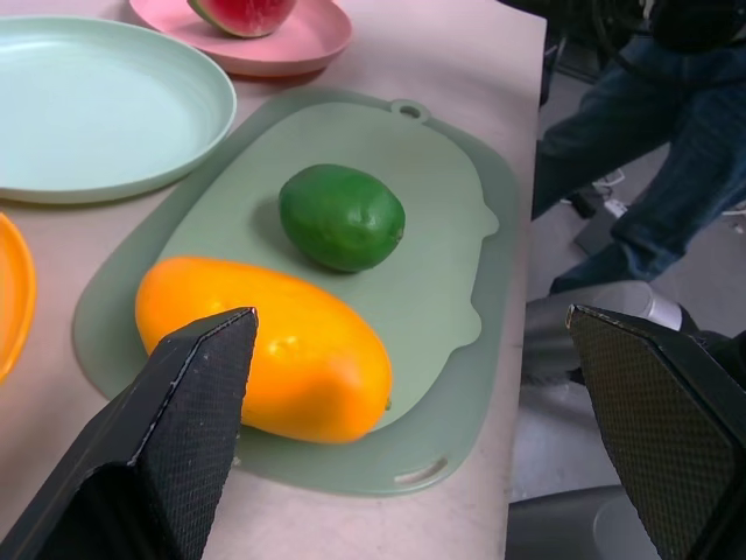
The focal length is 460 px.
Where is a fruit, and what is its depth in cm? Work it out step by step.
Location: (340, 215)
Endpoints: (282, 187), (396, 245)
Size in pixels = √((396 − 282)² + (245 − 187)²) = 128 px
Real size ≈ 5.8 cm
Distance from the camera = focal length × real size ÷ size in pixels = 460 × 5.8 ÷ 128 = 20.8 cm
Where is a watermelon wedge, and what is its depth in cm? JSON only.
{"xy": [241, 18], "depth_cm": 34.5}
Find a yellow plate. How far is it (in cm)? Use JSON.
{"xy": [16, 265], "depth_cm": 17.7}
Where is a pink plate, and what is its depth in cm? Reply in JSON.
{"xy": [311, 37], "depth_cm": 38.2}
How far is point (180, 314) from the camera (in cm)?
15.1
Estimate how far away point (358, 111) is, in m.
0.320
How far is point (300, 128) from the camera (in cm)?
29.1
